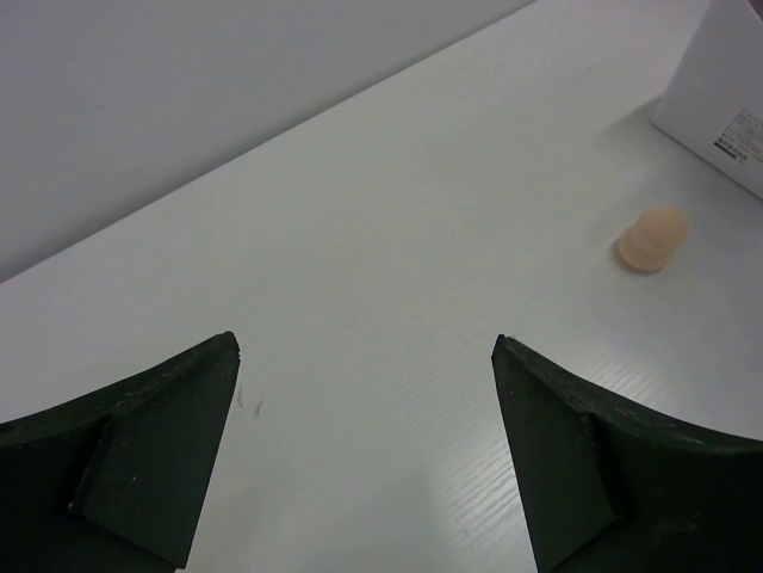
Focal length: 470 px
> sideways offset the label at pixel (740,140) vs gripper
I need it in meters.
Right by 0.303m.
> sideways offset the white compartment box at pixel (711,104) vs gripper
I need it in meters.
Right by 0.282m.
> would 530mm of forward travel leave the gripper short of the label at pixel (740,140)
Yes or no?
No.
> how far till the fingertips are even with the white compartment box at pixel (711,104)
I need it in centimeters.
28.3cm.
